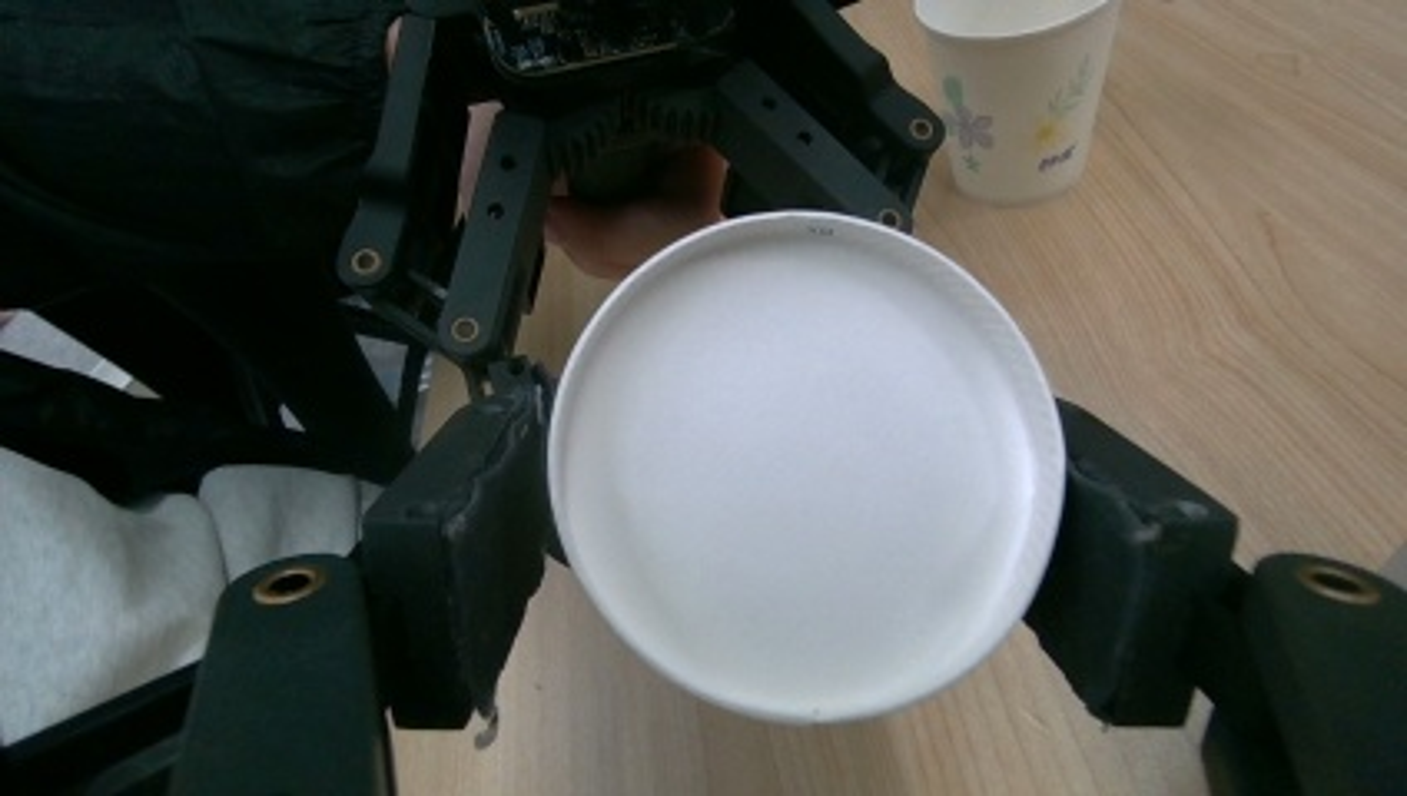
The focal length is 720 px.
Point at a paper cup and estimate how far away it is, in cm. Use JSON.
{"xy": [808, 452], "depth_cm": 7.9}
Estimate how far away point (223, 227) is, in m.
0.28
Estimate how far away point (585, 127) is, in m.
0.15
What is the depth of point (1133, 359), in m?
0.24
